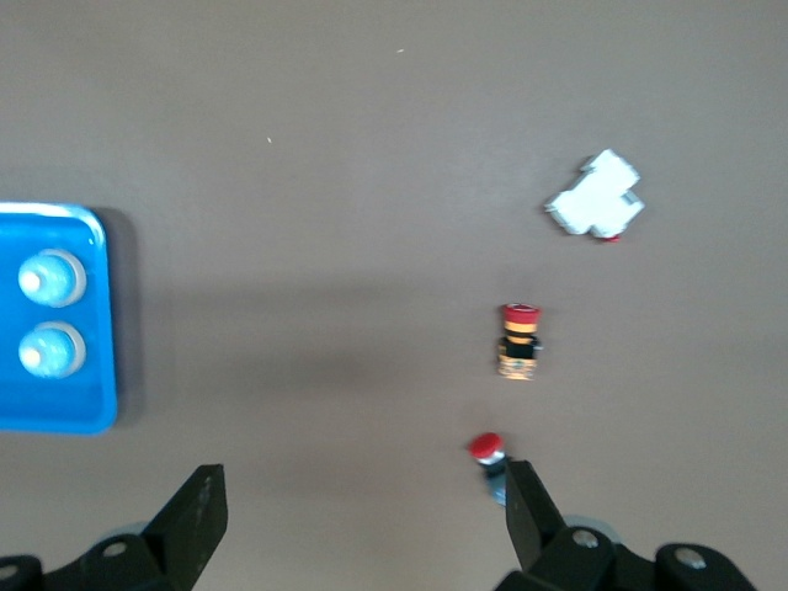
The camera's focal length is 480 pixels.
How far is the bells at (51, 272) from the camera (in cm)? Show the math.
Physical span ≈ 6.4 cm
Opposite edges: (51, 250), (51, 307)
Span in pixels = 307 - 250 = 57 px
Depth = focal length · physical span / span in pixels = 480 · 6.4 / 57 = 53.9 cm
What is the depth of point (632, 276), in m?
0.502
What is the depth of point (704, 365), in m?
0.509
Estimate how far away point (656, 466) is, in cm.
53.0
